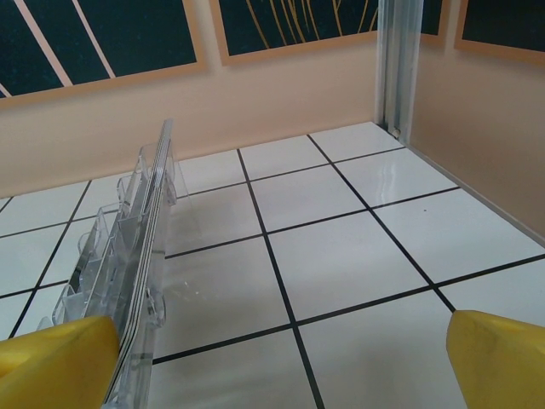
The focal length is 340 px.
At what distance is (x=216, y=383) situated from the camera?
0.640ft

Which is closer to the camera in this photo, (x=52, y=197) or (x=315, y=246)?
(x=315, y=246)

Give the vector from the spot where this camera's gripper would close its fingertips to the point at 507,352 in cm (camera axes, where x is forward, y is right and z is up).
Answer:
(-2.4, 4.7, 0.4)

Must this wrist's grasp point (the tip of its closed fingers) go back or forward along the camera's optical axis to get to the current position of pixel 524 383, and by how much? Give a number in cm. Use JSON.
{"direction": "back", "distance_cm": 2.8}

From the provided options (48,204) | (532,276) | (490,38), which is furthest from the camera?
(48,204)

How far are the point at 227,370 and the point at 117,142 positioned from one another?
371 millimetres

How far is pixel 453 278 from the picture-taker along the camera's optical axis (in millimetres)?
236

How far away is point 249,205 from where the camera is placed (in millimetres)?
346

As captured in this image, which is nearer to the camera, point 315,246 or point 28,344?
point 28,344

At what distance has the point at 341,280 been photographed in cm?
24.8

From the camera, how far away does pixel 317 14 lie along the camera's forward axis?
439mm

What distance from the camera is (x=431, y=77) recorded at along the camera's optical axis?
42.4cm

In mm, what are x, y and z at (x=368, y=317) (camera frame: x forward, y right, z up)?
(219, 63, -71)

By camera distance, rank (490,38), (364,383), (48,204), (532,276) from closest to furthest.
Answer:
(364,383)
(532,276)
(490,38)
(48,204)

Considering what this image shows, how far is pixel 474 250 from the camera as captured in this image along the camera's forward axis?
0.837 ft

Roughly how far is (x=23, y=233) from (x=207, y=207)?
0.203 metres

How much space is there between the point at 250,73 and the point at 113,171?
0.776 feet

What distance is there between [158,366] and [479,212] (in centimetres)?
28.0

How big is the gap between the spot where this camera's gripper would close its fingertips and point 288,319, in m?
0.139

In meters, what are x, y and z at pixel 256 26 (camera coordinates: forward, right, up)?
(0.432, -0.020, 0.234)

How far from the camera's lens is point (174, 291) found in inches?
10.25

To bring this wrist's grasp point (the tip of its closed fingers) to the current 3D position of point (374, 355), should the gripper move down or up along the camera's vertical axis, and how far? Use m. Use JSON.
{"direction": "down", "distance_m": 0.052}

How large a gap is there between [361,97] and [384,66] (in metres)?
0.052

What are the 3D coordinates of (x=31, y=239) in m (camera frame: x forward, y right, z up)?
(0.347, -0.251, -0.033)

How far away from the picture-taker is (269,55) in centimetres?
45.2

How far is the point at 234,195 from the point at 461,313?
0.297 meters

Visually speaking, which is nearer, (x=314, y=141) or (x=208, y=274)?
(x=208, y=274)
